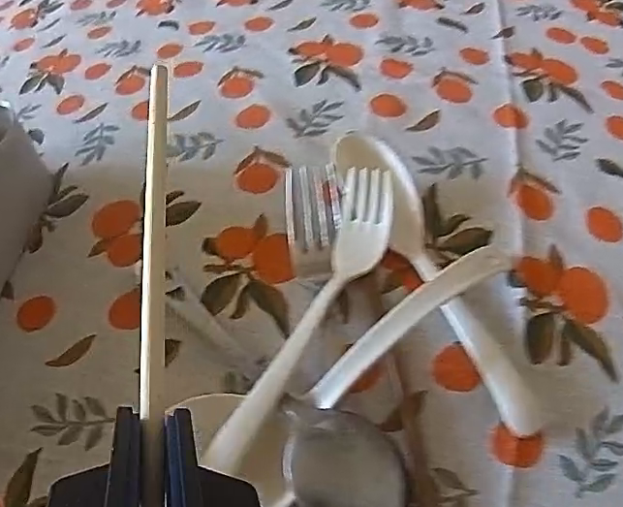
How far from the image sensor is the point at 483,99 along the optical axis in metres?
0.325

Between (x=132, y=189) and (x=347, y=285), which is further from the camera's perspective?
(x=132, y=189)

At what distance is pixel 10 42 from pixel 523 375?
473 millimetres

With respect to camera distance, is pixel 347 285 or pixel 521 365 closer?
pixel 521 365

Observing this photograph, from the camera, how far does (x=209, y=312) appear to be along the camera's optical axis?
250 millimetres

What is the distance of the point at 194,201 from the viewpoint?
0.296 meters

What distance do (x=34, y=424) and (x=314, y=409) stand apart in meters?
0.118

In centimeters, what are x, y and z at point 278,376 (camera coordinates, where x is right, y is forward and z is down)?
(-1.1, 21.3, 4.4)

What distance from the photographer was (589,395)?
21.2 cm

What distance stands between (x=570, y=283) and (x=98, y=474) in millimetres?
215

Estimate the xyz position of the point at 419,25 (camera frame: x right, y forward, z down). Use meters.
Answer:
(0.079, 0.381, -0.151)

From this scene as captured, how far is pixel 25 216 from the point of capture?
28.5 cm

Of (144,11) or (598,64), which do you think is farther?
(144,11)

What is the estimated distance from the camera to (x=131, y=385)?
0.232 meters

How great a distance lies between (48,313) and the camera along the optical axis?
0.847 feet

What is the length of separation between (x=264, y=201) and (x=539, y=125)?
158mm

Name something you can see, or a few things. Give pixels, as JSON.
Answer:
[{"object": "chopstick", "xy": [153, 249]}]

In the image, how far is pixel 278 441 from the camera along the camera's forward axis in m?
0.197
